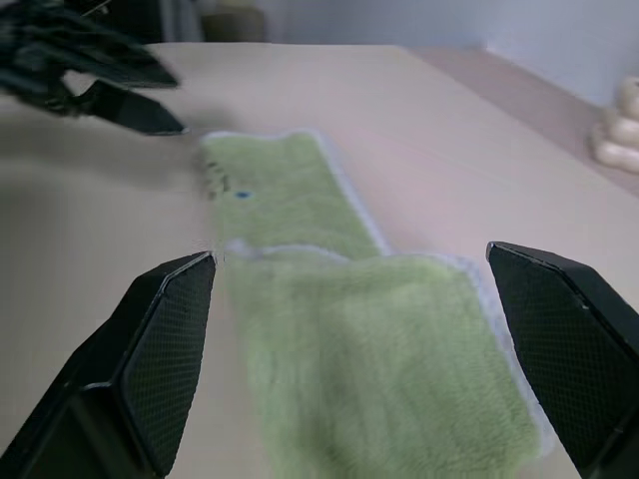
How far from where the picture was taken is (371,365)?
18.7cm

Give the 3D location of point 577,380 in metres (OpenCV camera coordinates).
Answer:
(0.045, 0.025, 0.068)

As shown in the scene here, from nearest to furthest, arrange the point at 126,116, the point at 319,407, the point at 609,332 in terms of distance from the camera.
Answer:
1. the point at 609,332
2. the point at 319,407
3. the point at 126,116

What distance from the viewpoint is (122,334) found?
0.062 metres

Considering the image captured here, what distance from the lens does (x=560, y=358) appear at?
0.072 meters

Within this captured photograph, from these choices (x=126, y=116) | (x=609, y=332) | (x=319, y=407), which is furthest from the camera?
(x=126, y=116)

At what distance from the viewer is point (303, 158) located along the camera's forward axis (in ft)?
1.185

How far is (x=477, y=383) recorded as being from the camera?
17.8cm

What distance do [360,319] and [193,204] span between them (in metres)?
0.164

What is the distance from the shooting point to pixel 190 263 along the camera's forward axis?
86mm

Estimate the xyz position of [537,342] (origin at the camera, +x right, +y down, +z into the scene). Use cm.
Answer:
(4.5, 2.1, 8.0)

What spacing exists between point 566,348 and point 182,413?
0.072 meters

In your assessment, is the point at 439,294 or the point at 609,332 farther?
the point at 439,294

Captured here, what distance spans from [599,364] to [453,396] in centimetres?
12.5

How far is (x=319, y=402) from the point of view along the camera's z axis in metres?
0.177

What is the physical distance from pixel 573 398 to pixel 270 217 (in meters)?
0.240

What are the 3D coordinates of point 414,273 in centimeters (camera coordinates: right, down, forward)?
(5.3, 1.9, 21.1)

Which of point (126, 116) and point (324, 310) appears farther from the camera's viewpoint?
point (126, 116)

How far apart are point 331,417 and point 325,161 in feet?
0.786

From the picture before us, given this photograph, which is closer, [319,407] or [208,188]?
[319,407]

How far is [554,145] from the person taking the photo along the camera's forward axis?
1.514ft

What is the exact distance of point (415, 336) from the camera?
194 millimetres

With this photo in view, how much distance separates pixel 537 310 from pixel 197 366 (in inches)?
2.83
